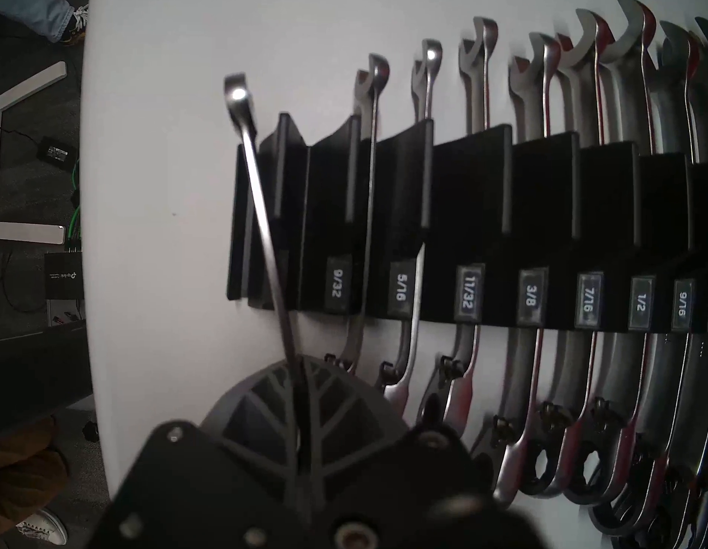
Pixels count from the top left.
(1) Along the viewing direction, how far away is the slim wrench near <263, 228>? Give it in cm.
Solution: 10.2 centimeters.
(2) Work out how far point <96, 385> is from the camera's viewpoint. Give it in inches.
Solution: 5.0 inches.
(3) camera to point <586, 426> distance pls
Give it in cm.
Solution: 12.0 centimeters.
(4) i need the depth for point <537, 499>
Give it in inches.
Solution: 5.2 inches.
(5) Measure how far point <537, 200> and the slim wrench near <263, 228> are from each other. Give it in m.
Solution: 0.078 meters.
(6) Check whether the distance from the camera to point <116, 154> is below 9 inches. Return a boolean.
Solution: True
